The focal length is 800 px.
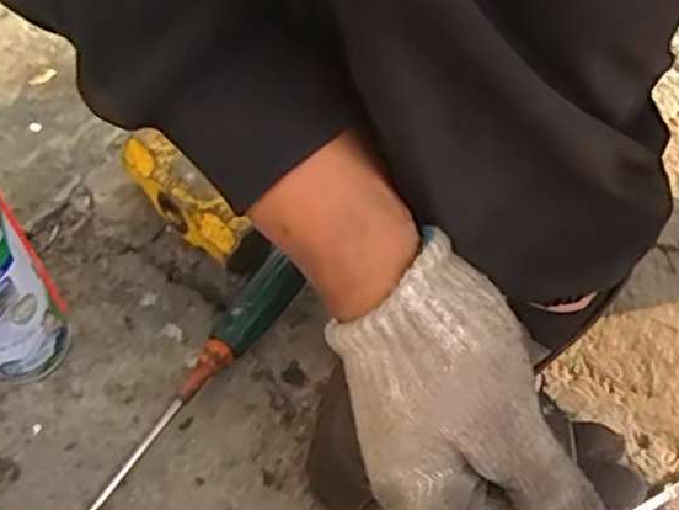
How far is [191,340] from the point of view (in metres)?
0.53

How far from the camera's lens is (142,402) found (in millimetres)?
505

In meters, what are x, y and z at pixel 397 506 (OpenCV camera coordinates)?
(0.023, 0.099, 0.301)

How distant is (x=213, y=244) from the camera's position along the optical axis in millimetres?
538

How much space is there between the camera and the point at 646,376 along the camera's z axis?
51.7cm

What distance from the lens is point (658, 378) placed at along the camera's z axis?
20.37 inches

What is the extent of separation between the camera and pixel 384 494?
30.5 centimetres

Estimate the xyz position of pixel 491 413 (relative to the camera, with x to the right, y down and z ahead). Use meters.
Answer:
(0.057, 0.060, 0.290)

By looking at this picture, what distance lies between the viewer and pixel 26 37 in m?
0.69

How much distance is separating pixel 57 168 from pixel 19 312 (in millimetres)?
186

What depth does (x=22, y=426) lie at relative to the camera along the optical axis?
0.49 metres

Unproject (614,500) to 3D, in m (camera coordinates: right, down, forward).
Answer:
(0.112, 0.100, 0.311)

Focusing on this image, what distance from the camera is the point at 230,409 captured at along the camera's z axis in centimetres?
50.1
